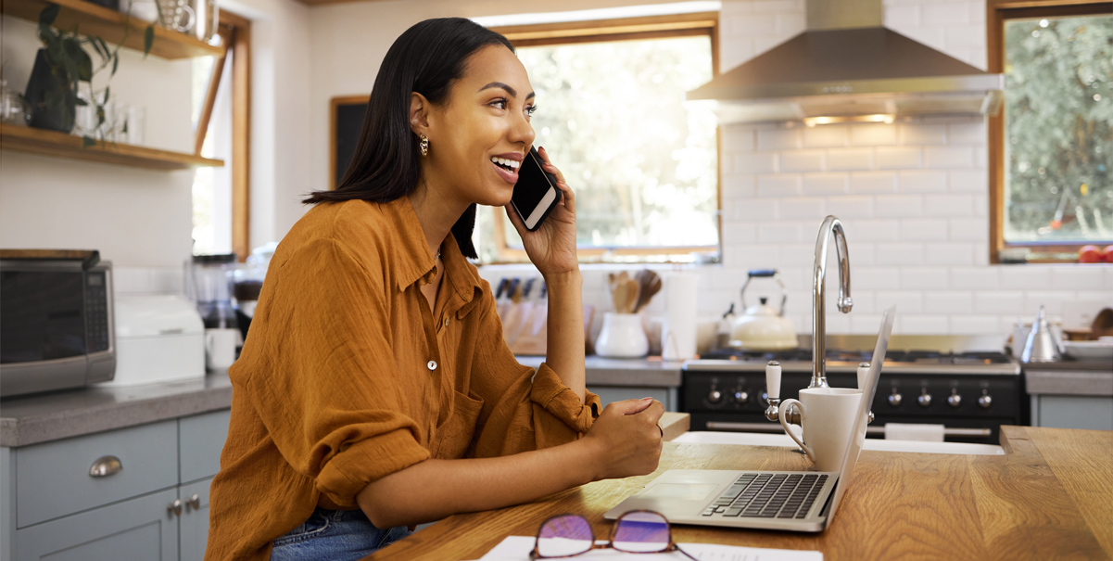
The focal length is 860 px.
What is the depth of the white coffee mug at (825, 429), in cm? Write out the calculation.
Endpoints: (821, 387), (822, 471)
True size ≈ 13.1 cm
Apparent size = √((822 − 821)² + (471 − 387)²) = 84 px
Distance from the camera = focal length × true size ÷ apparent size = 860 × 13.1 ÷ 84 = 134.1 cm
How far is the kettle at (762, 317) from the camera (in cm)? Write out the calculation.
Endpoints: (763, 269), (763, 351)
True size ≈ 32.1 cm
Apparent size = 351 − 269 = 82 px
Distance from the camera = focal length × true size ÷ apparent size = 860 × 32.1 ÷ 82 = 336.7 cm
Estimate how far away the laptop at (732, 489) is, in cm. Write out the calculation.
Endpoints: (605, 518), (895, 311)
True size ≈ 46.1 cm
Apparent size = √((895 − 605)² + (518 − 311)²) = 356 px
Distance from the camera = focal length × true size ÷ apparent size = 860 × 46.1 ÷ 356 = 111.4 cm
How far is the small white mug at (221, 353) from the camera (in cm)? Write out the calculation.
Endpoints: (223, 328), (223, 372)
True size ≈ 15.3 cm
Apparent size = 372 − 328 = 44 px
Distance from the camera = focal length × true size ÷ apparent size = 860 × 15.3 ÷ 44 = 299.0 cm
